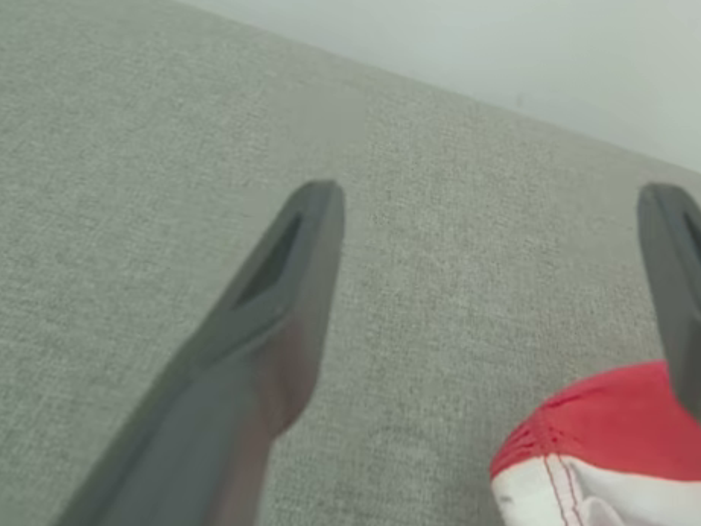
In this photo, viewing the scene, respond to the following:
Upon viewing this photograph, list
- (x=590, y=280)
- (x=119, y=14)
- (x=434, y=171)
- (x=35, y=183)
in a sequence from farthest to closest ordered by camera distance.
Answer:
(x=119, y=14) → (x=434, y=171) → (x=590, y=280) → (x=35, y=183)

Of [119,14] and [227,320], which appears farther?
[119,14]

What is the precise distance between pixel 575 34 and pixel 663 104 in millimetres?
102

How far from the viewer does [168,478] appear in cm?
7.1

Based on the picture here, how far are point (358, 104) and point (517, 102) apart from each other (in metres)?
0.28

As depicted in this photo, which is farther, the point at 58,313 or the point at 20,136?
the point at 20,136

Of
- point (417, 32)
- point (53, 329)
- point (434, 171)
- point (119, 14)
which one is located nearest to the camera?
point (53, 329)

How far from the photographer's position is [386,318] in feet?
0.84

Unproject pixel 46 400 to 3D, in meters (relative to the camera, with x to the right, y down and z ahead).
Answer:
(-0.079, 0.036, 0.212)

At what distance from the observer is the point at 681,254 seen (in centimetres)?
8.7

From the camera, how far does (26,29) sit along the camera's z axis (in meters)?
0.35

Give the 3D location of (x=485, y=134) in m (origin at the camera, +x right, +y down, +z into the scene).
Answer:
(0.072, -0.068, 0.379)

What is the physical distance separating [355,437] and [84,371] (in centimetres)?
7.7

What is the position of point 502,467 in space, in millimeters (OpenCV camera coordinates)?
(37, 49, 178)

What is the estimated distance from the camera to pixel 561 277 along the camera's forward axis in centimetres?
29.4

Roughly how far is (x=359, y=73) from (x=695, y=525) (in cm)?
29.9

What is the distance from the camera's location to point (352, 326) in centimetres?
24.9

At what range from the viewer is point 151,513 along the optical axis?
0.224 feet

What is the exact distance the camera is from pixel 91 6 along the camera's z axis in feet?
1.26

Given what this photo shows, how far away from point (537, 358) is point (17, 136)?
0.677 feet

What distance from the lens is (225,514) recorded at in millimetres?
74

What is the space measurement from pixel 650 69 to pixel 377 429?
0.47 m

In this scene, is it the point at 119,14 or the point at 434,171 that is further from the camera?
the point at 119,14
